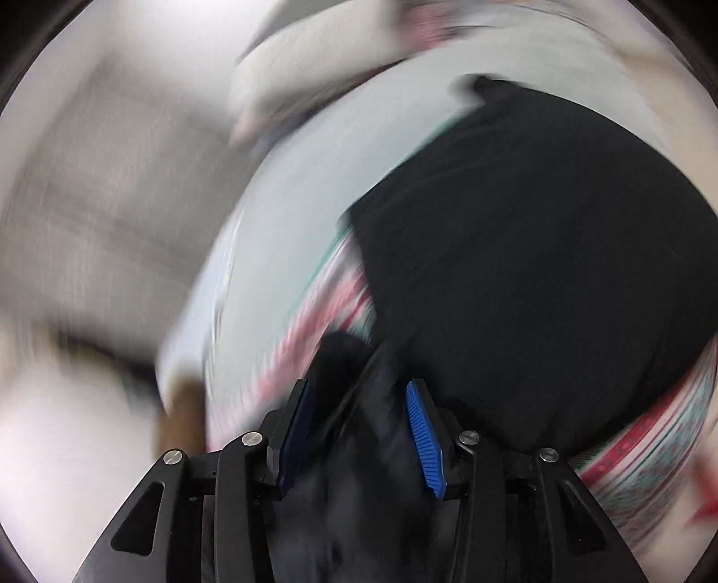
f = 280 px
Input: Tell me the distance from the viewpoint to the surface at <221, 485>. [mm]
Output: 53 mm
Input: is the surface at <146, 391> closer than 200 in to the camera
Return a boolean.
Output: True
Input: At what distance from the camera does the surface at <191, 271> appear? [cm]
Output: 218.8 cm
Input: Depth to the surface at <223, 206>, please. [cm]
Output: 236.4 cm
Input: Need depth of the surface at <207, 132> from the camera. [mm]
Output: 2092 mm
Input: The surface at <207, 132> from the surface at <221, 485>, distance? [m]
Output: 3.256 m
